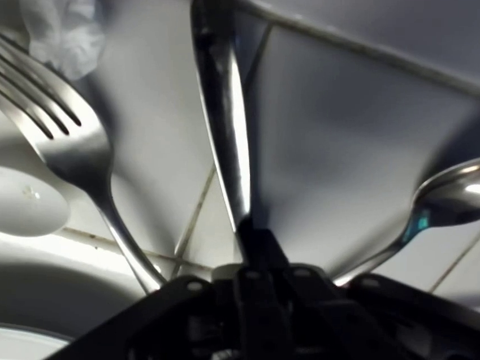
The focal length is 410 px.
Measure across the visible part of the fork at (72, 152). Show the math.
True span ≈ 2.5 cm
Endpoints: (51, 171), (103, 126)
Apparent span = √((103 − 51)² + (171 − 126)²) = 69 px
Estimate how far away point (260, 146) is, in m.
0.152
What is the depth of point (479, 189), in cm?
13.8
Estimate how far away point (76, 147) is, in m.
0.146
